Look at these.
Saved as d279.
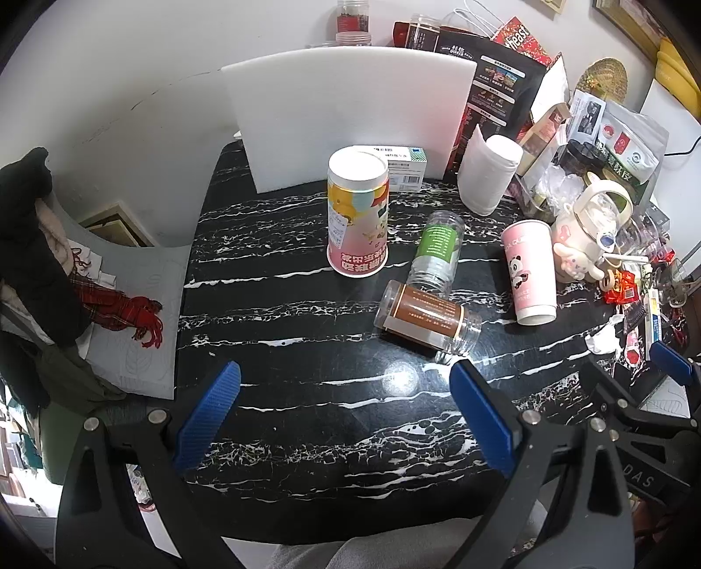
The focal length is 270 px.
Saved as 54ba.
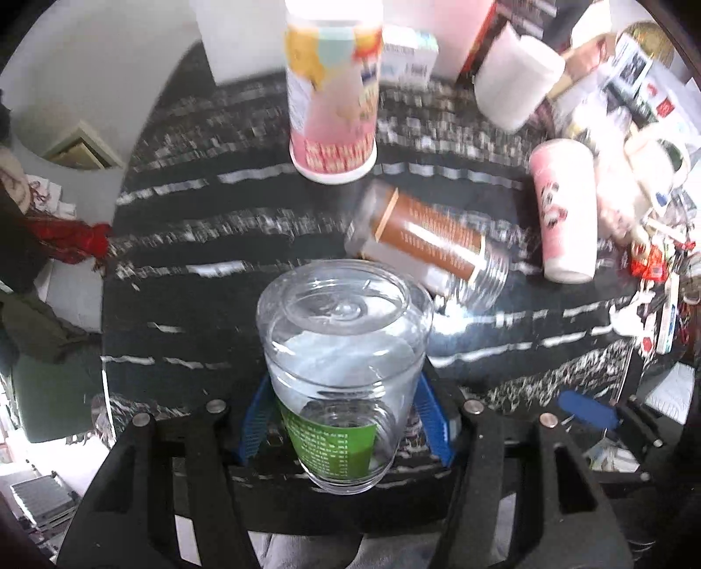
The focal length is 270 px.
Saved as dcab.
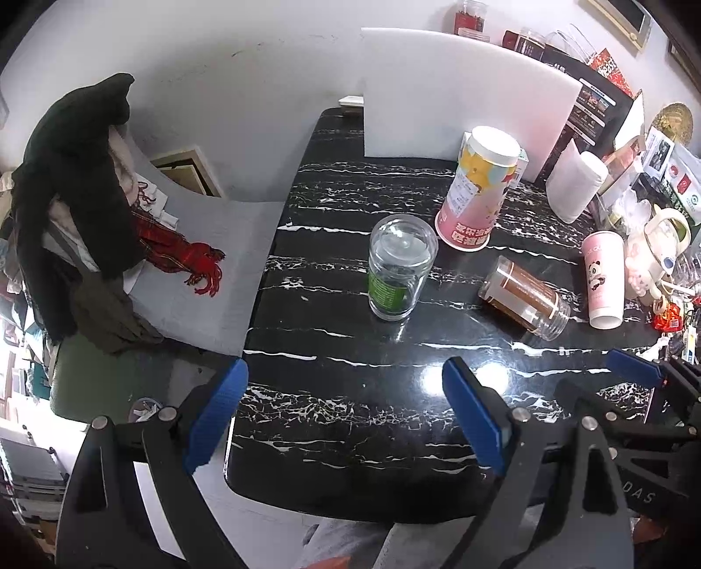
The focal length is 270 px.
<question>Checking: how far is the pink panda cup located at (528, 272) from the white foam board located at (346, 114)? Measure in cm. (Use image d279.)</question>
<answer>35.1</answer>
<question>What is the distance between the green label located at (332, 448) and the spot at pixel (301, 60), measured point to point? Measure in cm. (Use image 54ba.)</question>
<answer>20.8</answer>
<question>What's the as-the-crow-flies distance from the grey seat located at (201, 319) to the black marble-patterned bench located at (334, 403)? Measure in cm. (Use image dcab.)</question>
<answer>53.6</answer>
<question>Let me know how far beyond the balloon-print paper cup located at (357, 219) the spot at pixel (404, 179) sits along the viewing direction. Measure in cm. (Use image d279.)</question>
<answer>14.7</answer>
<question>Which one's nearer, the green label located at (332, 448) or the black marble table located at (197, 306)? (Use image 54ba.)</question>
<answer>green label</answer>
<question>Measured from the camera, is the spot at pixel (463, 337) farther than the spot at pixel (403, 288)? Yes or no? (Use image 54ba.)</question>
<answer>Yes.</answer>
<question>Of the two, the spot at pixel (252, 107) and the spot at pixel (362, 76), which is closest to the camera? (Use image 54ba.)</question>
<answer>spot at pixel (362, 76)</answer>
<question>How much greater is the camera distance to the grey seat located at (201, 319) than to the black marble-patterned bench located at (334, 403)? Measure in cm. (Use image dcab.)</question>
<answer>37.4</answer>
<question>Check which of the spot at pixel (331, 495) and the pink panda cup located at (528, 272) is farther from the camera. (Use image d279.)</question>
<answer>pink panda cup located at (528, 272)</answer>
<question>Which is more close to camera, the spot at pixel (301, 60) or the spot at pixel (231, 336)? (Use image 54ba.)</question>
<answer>spot at pixel (301, 60)</answer>
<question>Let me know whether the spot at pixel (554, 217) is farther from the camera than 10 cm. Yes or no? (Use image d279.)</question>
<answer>Yes.</answer>
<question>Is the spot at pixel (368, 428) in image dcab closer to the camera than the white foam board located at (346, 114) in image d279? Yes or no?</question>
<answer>Yes.</answer>
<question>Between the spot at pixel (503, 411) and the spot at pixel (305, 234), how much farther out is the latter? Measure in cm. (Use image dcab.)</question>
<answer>32.2</answer>
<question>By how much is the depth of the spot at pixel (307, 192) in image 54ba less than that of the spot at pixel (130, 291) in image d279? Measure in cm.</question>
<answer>42.9</answer>
